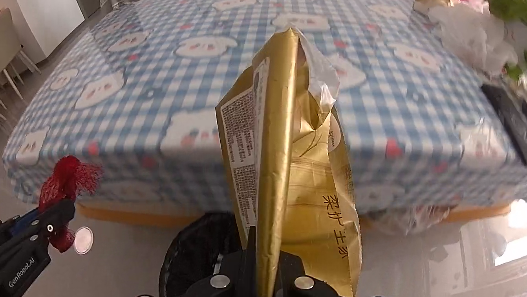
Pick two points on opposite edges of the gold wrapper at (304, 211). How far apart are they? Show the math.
Physical span ≈ 6.6 cm
Edges: (237, 221), (354, 204)
Span in the image = √((354 - 237)² + (221 - 204)²) = 118 px
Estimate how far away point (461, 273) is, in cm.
53.9
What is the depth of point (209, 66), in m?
0.299
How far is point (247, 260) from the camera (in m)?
0.091
